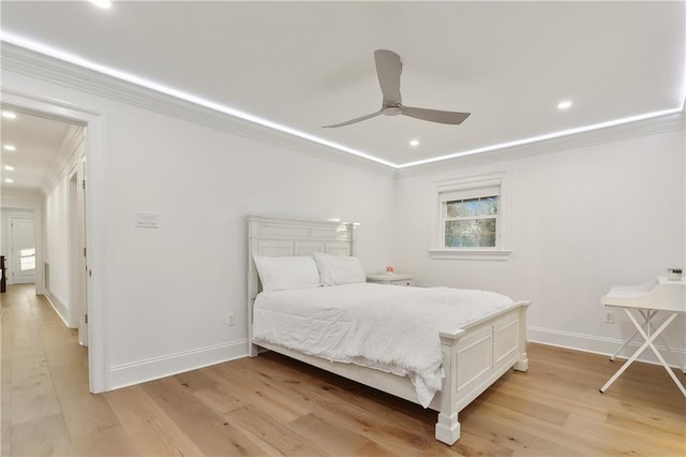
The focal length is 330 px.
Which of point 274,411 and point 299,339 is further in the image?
point 299,339

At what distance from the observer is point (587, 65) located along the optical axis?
239cm

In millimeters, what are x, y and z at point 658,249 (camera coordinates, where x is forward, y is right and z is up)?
(3311, 3178, -210)

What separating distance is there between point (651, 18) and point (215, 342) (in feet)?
13.3

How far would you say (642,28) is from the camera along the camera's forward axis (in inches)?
77.8

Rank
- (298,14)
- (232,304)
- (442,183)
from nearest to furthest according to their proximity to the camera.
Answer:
(298,14), (232,304), (442,183)

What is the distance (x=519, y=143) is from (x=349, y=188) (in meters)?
2.27

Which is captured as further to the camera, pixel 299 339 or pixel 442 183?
pixel 442 183

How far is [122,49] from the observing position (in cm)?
226

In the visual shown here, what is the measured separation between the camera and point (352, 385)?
108 inches

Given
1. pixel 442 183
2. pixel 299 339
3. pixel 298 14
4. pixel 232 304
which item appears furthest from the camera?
pixel 442 183

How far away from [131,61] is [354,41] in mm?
1648

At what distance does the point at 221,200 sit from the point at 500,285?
142 inches

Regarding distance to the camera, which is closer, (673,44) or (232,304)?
(673,44)

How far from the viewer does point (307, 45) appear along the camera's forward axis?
2176 millimetres

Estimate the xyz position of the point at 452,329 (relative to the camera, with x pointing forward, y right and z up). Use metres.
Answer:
(2.01, 0.67, -0.62)

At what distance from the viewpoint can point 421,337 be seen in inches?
80.8

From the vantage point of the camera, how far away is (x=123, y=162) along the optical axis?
2723mm

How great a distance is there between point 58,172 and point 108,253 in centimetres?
411

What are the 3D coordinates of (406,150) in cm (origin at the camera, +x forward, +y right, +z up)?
(459, 89, 109)

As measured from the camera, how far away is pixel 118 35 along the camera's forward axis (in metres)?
2.10

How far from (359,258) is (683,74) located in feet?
12.3

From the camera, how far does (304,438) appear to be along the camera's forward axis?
6.46ft
